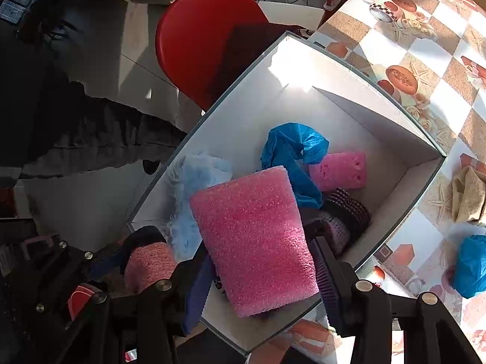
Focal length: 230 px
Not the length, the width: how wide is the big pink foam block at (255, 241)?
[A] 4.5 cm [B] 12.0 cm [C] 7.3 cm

A

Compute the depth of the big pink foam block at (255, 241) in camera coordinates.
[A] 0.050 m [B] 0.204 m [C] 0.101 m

C

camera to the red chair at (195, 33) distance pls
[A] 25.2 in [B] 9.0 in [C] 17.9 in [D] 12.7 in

C

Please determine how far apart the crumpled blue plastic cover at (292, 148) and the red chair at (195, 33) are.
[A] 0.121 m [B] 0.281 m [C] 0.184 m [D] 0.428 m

D

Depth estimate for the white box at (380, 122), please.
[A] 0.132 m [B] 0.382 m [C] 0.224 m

C

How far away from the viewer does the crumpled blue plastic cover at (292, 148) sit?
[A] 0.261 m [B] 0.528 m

A

